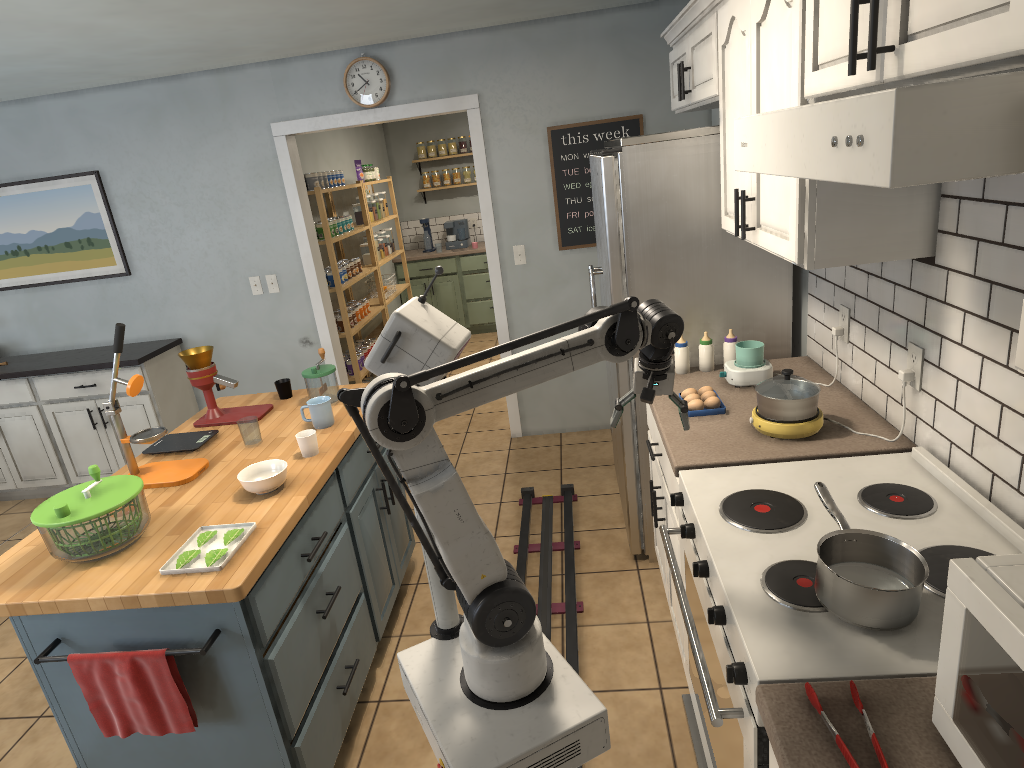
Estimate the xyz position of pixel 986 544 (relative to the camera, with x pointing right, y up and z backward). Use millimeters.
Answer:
(959, -324, -1319)

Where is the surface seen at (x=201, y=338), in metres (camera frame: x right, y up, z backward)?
(-2.045, 0.300, -4.296)

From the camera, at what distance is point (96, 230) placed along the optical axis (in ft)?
13.417

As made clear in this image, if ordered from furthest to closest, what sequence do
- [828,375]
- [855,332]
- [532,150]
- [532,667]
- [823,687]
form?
[532,150], [828,375], [855,332], [532,667], [823,687]

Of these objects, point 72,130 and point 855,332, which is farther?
point 72,130

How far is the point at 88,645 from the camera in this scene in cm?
162.9

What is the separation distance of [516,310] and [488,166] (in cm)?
87.3

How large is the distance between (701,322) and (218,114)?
307.8cm

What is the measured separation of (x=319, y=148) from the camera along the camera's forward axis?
5.062 meters

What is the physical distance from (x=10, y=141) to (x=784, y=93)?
446.3 cm

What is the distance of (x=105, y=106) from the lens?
12.612 ft

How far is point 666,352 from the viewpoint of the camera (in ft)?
4.059

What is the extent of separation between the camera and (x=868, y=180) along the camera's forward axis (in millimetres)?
851

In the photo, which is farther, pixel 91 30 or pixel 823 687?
pixel 91 30

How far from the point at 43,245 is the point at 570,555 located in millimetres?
3830

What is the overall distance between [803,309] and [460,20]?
7.377 ft

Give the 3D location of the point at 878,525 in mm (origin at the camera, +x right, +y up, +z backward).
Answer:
(800, -309, -1424)

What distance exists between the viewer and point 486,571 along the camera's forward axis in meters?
1.206

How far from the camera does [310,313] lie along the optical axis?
418.8cm

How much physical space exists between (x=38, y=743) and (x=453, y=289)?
520.0 cm

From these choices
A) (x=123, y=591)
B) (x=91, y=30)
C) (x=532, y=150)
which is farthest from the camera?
(x=532, y=150)

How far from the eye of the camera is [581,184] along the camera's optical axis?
3.795 metres
